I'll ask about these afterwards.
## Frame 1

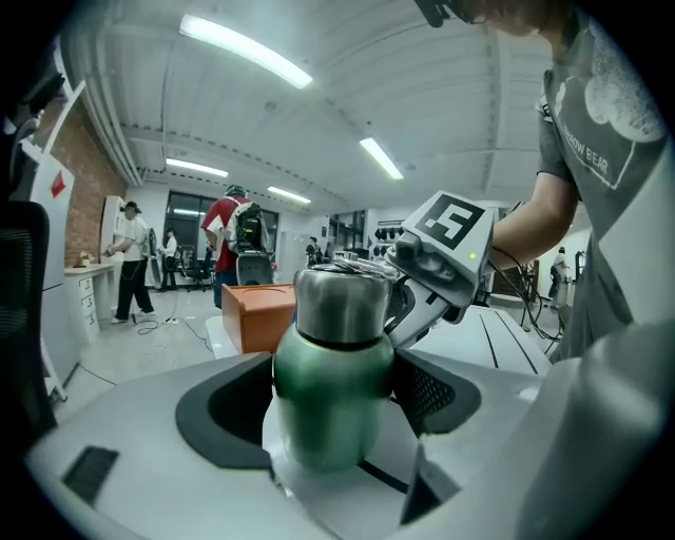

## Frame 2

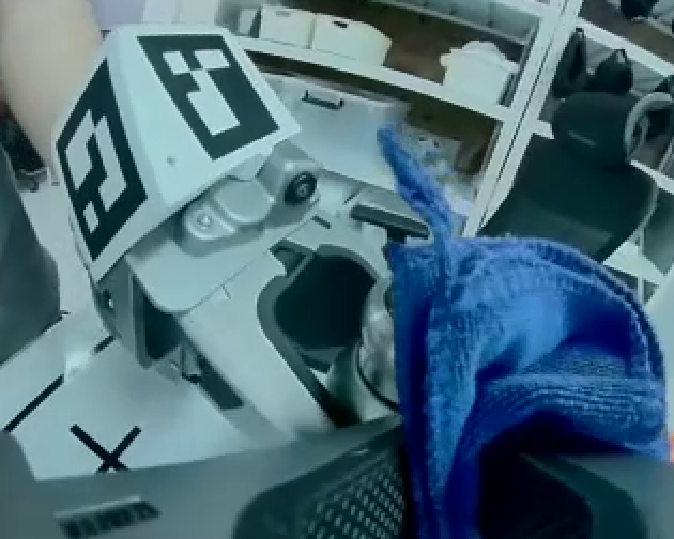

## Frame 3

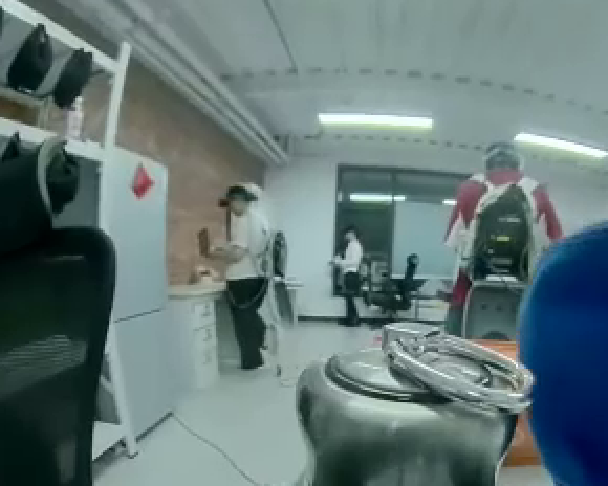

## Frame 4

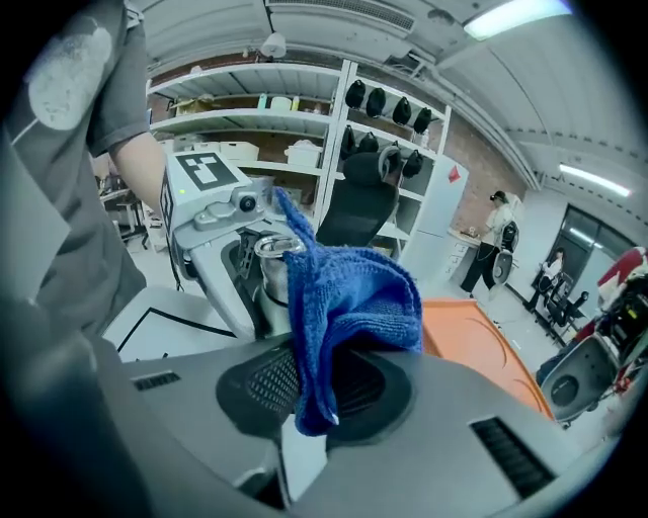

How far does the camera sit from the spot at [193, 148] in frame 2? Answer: around 0.11m
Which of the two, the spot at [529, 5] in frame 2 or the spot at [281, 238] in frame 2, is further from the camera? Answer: the spot at [529, 5] in frame 2
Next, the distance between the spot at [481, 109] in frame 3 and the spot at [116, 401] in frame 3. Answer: around 4.31m
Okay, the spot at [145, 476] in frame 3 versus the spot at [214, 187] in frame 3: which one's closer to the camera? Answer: the spot at [145, 476] in frame 3
